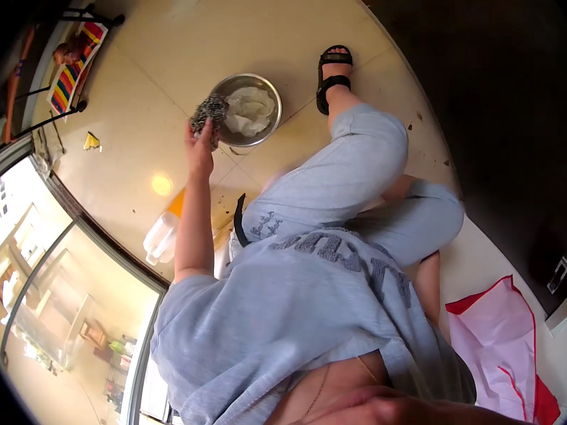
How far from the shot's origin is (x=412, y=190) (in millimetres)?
436

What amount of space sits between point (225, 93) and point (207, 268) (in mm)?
499

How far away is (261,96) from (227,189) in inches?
14.25

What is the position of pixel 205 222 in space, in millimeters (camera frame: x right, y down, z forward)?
(-145, 17, 386)

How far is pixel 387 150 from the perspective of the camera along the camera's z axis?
27.8 cm

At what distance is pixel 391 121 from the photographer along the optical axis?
287mm

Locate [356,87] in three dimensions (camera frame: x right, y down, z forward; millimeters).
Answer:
(237, -426, 616)

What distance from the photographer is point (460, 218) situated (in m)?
0.360

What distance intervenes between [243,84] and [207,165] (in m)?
0.359

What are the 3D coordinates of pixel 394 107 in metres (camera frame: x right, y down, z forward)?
(0.387, -0.377, 0.635)

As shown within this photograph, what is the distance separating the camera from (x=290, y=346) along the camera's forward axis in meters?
0.130

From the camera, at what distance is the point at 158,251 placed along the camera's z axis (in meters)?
0.569

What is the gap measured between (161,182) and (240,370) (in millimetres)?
886

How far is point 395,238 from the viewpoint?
42.4 centimetres

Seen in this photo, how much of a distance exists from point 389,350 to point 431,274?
35.6 centimetres

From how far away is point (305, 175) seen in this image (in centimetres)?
36.4

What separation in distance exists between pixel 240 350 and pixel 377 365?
121 mm

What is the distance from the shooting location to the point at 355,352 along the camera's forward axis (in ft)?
0.456
